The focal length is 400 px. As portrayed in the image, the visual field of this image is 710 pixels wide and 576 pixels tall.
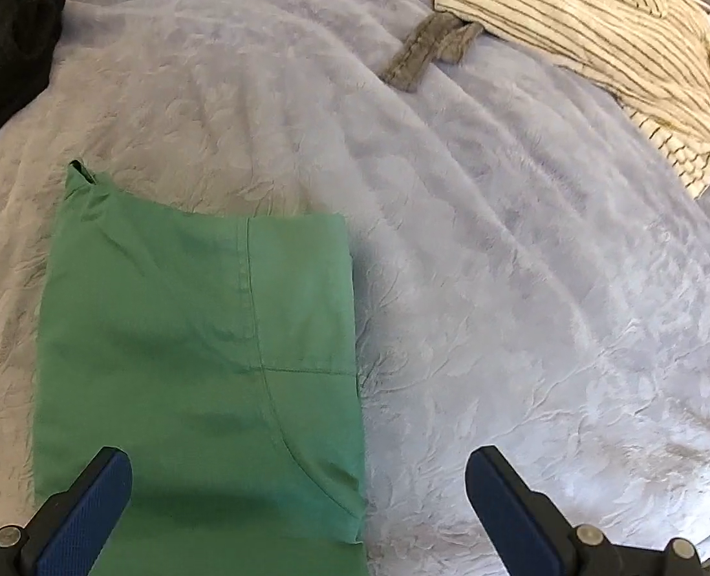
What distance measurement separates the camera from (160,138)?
0.349 metres

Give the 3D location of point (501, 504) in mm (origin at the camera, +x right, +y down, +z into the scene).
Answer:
(40, 53, 85)

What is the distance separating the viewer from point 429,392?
27.9 centimetres

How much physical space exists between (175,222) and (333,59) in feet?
0.863

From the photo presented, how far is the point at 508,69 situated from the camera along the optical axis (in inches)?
16.66

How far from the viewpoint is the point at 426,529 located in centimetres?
24.2

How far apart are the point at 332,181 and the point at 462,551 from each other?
31.8 centimetres

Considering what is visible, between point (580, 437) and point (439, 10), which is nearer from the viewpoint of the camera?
point (580, 437)

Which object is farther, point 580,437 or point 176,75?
point 176,75

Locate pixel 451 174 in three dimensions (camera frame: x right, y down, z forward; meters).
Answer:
(0.092, -0.108, 0.356)

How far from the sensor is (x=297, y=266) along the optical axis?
278 millimetres

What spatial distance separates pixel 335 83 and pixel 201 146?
153 millimetres

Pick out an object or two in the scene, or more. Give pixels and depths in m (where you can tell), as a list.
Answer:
- pale lilac embossed bedspread (535, 298): 0.316 m
- folded green cotton garment (198, 389): 0.240 m
- cream striped fleece robe (586, 20)

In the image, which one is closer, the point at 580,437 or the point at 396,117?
the point at 580,437

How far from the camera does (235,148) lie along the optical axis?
34.7 cm

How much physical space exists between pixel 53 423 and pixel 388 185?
0.336m

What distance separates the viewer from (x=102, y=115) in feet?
1.153

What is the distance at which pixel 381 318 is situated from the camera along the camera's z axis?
0.299 meters
